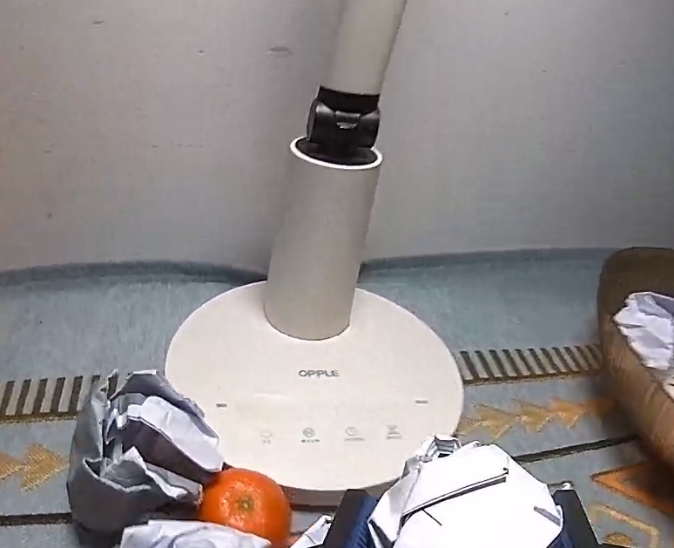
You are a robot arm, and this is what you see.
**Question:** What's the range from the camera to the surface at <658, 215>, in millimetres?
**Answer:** 408 millimetres

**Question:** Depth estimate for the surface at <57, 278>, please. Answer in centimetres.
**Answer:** 32.0 centimetres

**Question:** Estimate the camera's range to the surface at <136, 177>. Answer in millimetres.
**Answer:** 305 millimetres

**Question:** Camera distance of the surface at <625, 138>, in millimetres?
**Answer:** 359 millimetres

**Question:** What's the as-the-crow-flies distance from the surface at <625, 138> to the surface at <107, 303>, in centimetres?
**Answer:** 38.1 centimetres

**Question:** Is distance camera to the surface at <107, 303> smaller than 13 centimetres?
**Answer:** no

